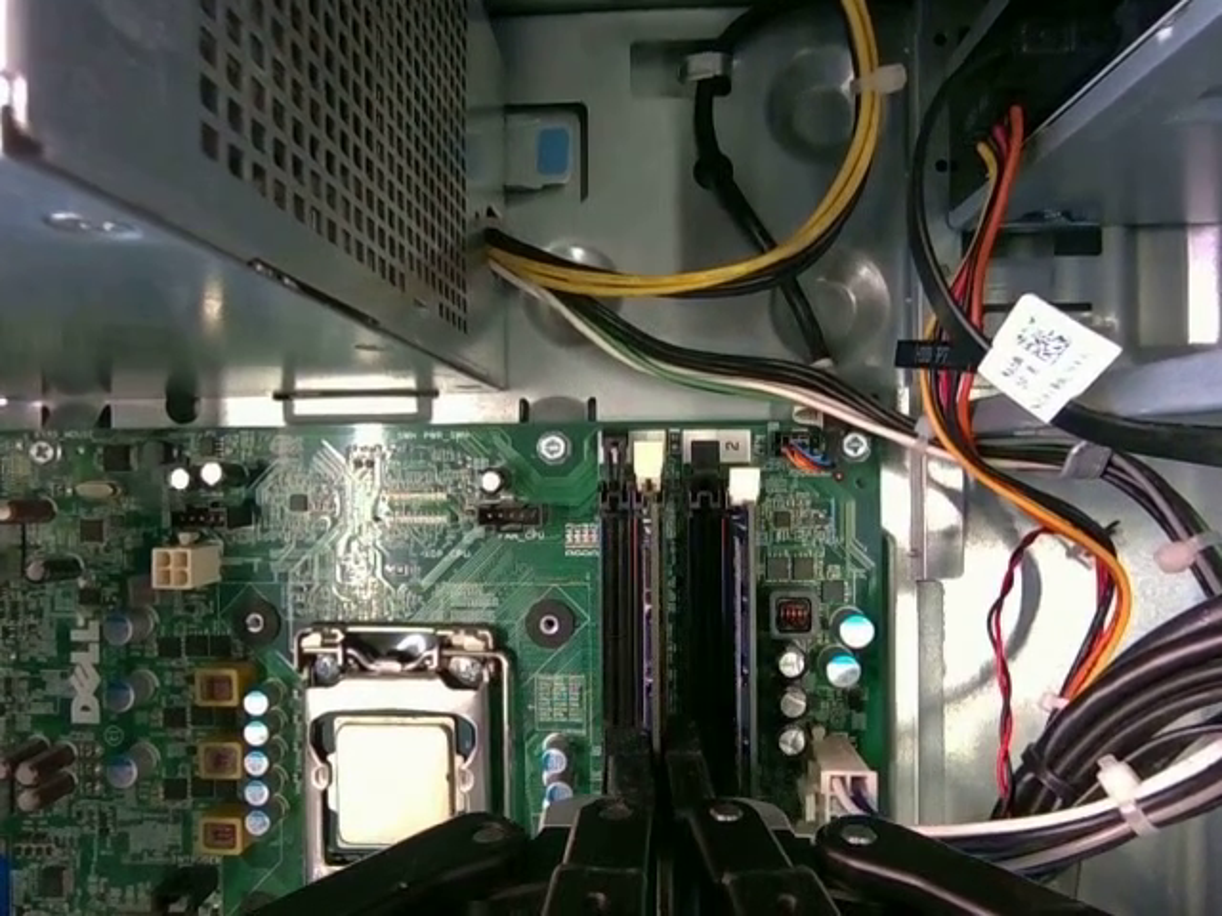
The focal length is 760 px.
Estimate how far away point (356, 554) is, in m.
0.189
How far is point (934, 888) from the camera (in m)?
0.089
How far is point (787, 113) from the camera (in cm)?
19.2
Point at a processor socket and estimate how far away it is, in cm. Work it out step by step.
Location: (392, 766)
Edges: (305, 752), (511, 741)
Size in pixels = sqrt((511 - 305)**2 + (752 - 741)**2) = 206 px
Real size ~ 5.0 cm
Depth = focal length * real size / size in pixels = 760 * 5.0 / 206 = 18.4 cm
